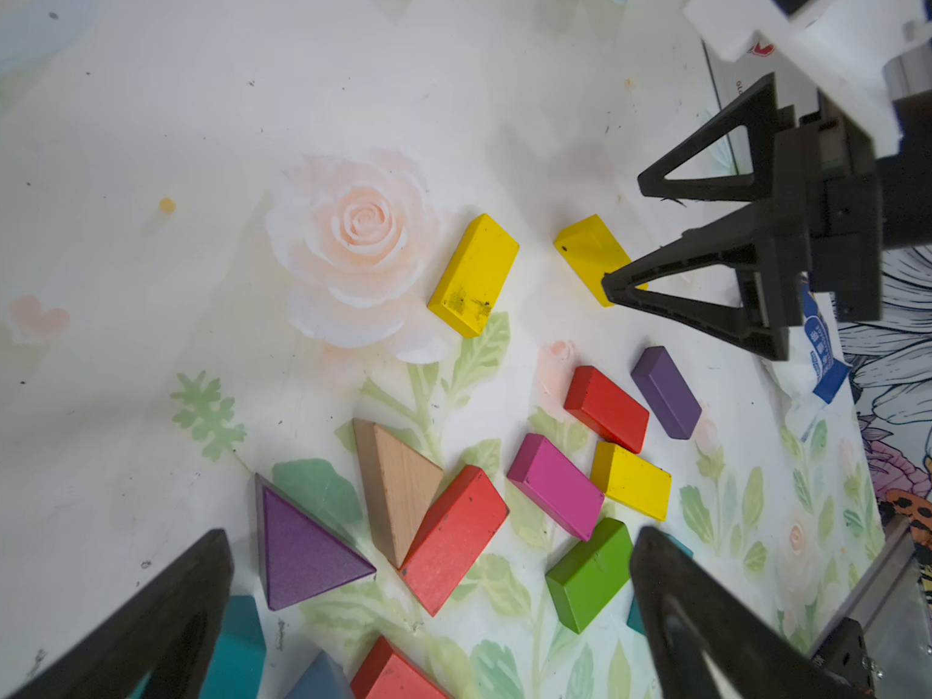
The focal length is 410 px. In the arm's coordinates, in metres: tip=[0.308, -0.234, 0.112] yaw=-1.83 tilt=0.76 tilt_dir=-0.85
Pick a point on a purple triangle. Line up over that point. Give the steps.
Purple triangle: at (302, 551)
Going straight down, the gripper lands at: (329, 469)
Gap right in the picture: about -0.017 m
Gap up in the picture: about -0.021 m
Picture right, in the arm's axes = (cos(yaw), sin(yaw)) = (cos(-1.83), sin(-1.83)) = (-0.256, -0.967)
Picture up, in the arm's axes = (-sin(yaw), cos(yaw)) = (0.967, -0.256)
Move = gap right * picture right + gap up * picture up = -0.017 * (-0.256, -0.967) + (-0.021) * (0.967, -0.256) = (-0.016, 0.022) m
Goal = tip + move = (0.308, -0.234) + (-0.016, 0.022) = (0.292, -0.212) m
Length of the move = sqrt((-0.016)^2 + 0.022^2) = 0.027 m
Lined up to begin with (within 0.02 m)? 0.027 >= 0.02, so no
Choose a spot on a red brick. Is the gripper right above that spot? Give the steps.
Red brick: at (453, 538)
Going straight down, the gripper lands at: (329, 469)
Gap right in the picture: about 0.057 m
Gap up in the picture: about -0.033 m
Picture right, in the arm's axes = (cos(yaw), sin(yaw)) = (cos(-1.83), sin(-1.83)) = (-0.256, -0.967)
Picture up, in the arm's axes = (-sin(yaw), cos(yaw)) = (0.967, -0.256)
Move = gap right * picture right + gap up * picture up = 0.057 * (-0.256, -0.967) + (-0.033) * (0.967, -0.256) = (-0.047, -0.047) m
Goal = tip + move = (0.308, -0.234) + (-0.047, -0.047) = (0.261, -0.281) m
Length of the move = sqrt((-0.047)^2 + (-0.047)^2) = 0.066 m
Lined up (within 0.02 m)? 0.066 >= 0.02, so no
